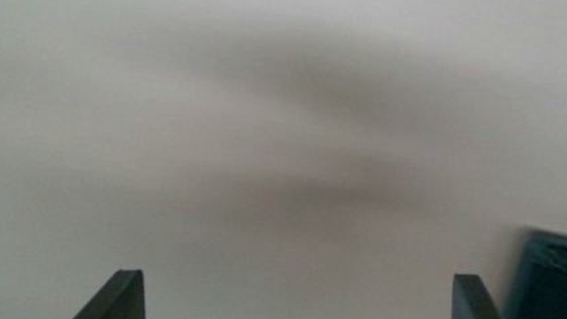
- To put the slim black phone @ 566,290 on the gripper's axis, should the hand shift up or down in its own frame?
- down
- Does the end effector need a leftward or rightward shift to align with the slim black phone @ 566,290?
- right
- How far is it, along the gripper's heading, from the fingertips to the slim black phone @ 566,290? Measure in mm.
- 166mm
